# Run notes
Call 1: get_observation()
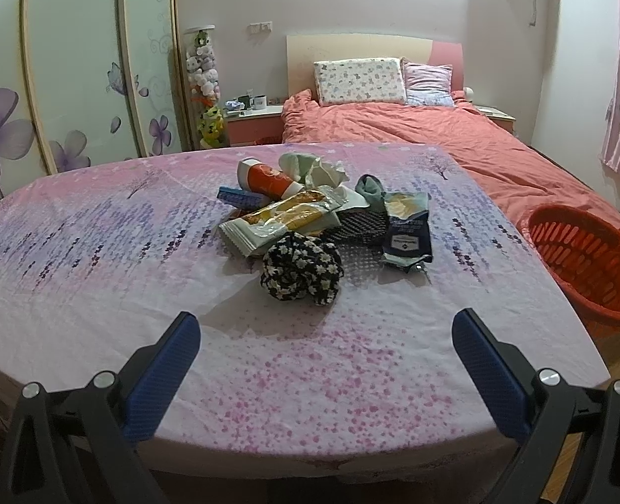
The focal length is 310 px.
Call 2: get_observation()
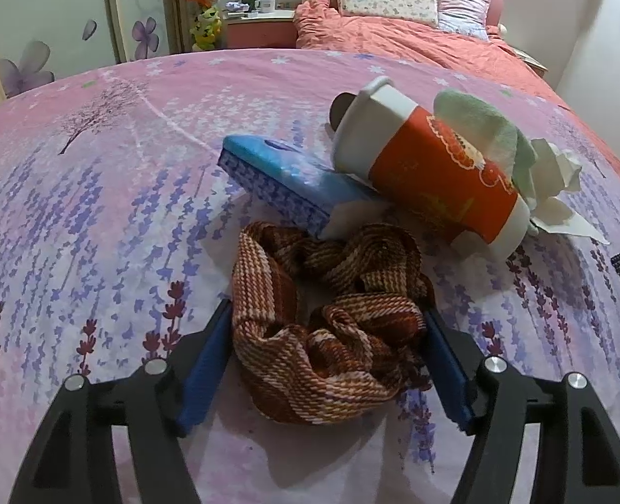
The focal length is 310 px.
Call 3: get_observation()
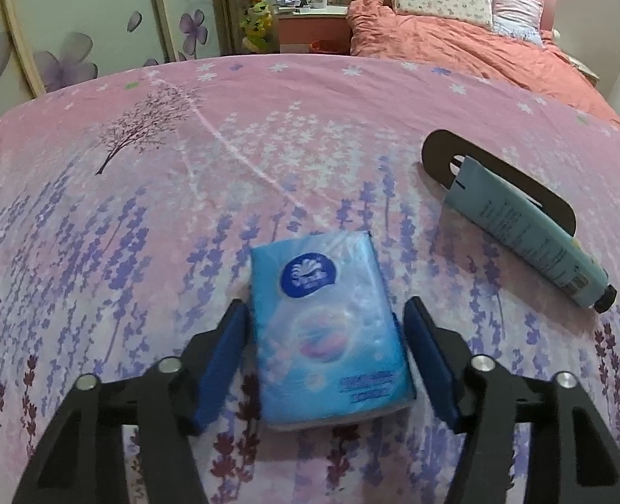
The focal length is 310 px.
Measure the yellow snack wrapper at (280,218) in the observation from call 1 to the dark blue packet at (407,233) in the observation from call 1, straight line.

About 5.1 in.

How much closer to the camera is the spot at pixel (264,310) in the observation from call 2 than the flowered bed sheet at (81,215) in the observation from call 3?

2.6 in.

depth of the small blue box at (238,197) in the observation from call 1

About 13.9 in.

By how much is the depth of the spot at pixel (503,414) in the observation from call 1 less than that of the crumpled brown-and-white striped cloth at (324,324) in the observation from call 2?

1.3 in.

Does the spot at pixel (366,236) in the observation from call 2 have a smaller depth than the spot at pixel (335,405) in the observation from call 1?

Yes.

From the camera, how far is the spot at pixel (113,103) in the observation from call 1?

About 47.4 in.

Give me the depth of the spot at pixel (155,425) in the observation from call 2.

About 2.2 in.

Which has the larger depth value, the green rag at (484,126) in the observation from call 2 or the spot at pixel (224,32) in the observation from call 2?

The spot at pixel (224,32) in the observation from call 2.

